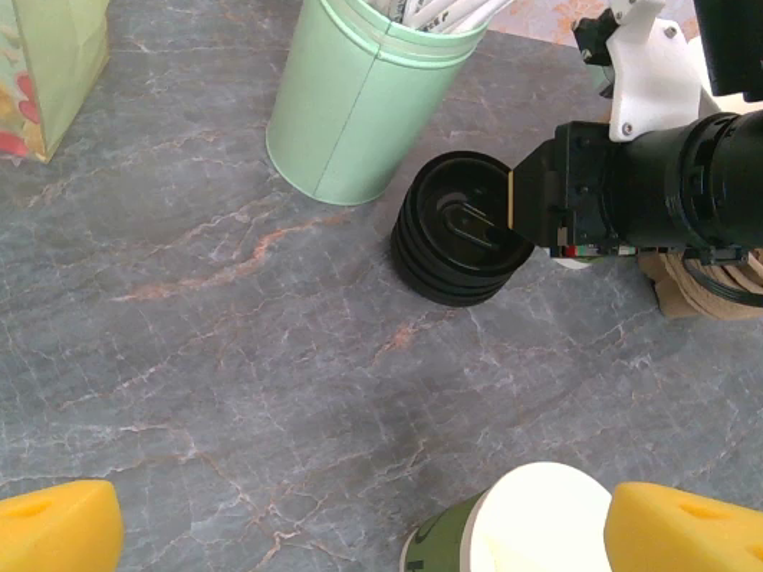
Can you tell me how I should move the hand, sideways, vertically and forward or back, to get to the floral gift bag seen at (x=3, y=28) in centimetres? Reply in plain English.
Using the gripper's own axes, the move from the fingertips to the floral gift bag is 17.8 cm left, 7.2 cm up and 23.4 cm forward.
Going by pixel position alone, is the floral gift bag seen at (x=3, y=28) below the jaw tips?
No.
